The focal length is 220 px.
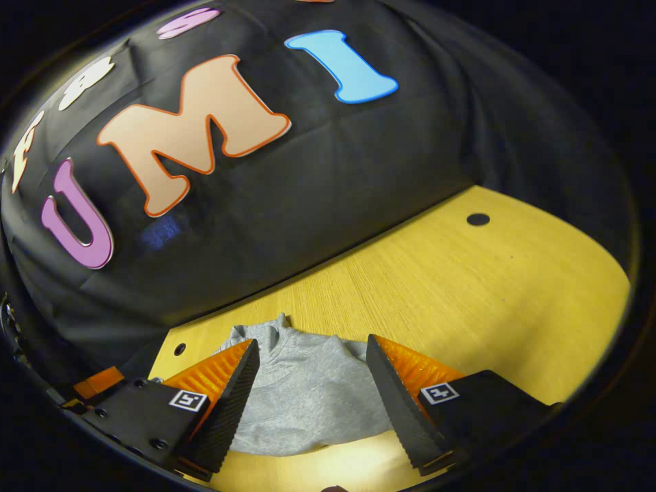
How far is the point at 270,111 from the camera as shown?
32.8 cm

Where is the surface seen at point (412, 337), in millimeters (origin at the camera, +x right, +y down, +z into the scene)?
(121, 143, 268)

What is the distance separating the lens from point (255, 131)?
0.340 meters

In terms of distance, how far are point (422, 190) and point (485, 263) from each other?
0.796ft

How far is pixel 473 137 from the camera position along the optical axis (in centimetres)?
40.8

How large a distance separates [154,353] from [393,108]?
1.037 m

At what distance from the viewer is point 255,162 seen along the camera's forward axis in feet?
1.199

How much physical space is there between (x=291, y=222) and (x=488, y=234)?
0.403 metres

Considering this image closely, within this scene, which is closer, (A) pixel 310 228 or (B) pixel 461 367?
(B) pixel 461 367

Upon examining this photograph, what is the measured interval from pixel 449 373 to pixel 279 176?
404 millimetres

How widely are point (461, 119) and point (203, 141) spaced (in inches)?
22.82

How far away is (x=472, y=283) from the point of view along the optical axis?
0.955 feet

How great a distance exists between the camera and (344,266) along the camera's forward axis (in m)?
0.491

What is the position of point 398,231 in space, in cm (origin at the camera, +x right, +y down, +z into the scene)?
(17.2, -4.1, 51.3)

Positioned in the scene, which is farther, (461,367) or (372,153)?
(372,153)

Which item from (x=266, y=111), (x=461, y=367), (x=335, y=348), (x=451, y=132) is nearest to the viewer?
(x=461, y=367)

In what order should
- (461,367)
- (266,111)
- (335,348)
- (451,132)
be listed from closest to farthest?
(461,367), (335,348), (266,111), (451,132)

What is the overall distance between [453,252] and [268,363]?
15.73 inches

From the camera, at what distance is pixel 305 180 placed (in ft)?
1.290

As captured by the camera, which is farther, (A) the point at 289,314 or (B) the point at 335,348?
(A) the point at 289,314

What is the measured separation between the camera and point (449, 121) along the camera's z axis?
372mm

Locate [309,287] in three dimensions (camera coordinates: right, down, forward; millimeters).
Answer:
(-39, 103, 474)

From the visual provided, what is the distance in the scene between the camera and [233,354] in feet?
0.354
